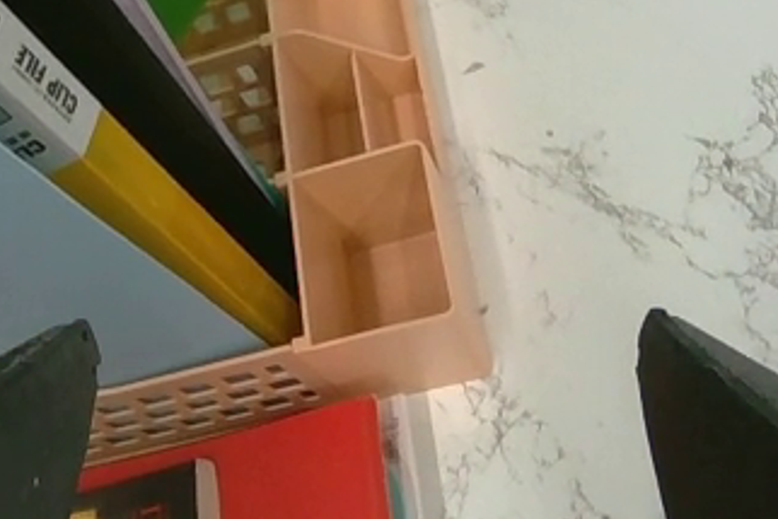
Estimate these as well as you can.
Q1. On screen, must the red plastic folder @ [303, 481] move down or up to reach the peach desk organiser @ [303, 47]? Format: JSON
A1. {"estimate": "up"}

Q2. Is the gripper located right or left of the red plastic folder @ [303, 481] in the camera view? Format: JSON
A2. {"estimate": "right"}

Q3. Would you say the peach desk organiser @ [303, 47] sits to the left of the claw? Format: JSON
A3. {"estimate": true}

